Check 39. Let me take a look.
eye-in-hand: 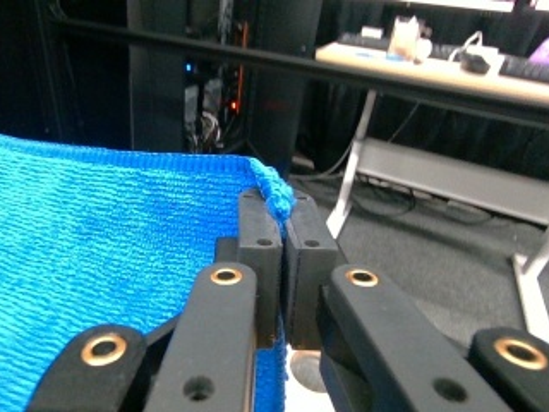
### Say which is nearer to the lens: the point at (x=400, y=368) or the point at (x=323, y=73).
the point at (x=400, y=368)

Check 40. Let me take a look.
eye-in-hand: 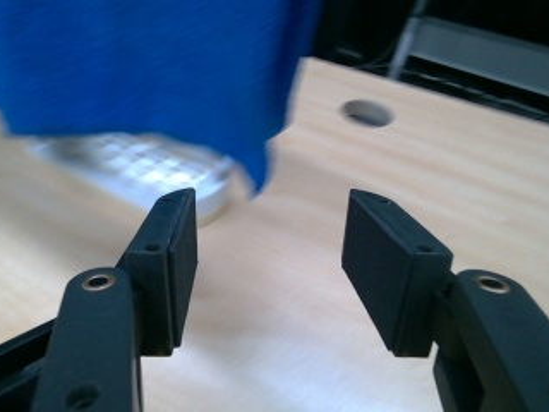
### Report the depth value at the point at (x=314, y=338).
202 mm

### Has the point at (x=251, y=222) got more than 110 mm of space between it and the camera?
yep

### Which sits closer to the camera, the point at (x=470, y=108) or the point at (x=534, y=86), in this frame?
the point at (x=470, y=108)

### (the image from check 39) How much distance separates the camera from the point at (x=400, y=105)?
1678 mm

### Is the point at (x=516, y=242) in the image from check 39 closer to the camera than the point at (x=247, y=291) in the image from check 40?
nope

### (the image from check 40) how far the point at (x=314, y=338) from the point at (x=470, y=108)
321 mm

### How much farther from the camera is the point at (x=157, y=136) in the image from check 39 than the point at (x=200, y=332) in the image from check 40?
1254 mm

